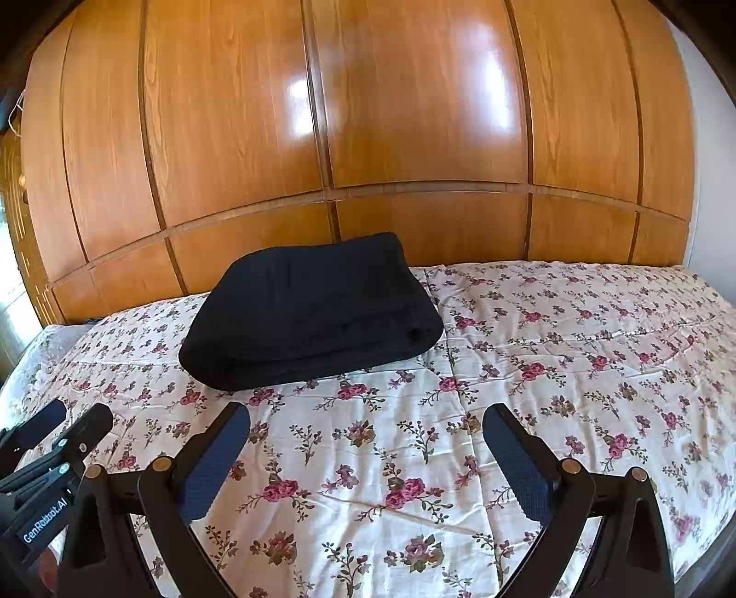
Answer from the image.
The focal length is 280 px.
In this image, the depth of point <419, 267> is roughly 21 inches.
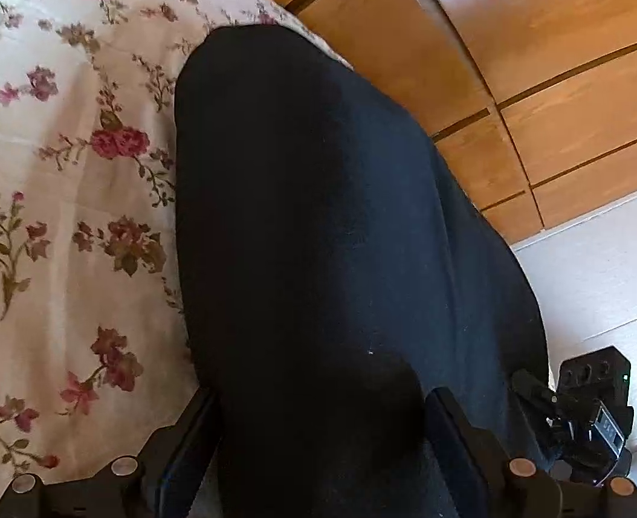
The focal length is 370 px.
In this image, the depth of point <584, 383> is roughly 11 inches.
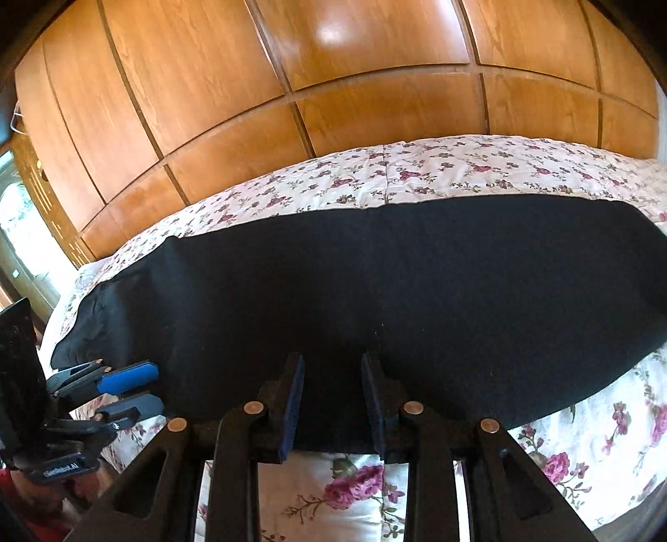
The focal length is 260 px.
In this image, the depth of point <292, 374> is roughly 4 inches.
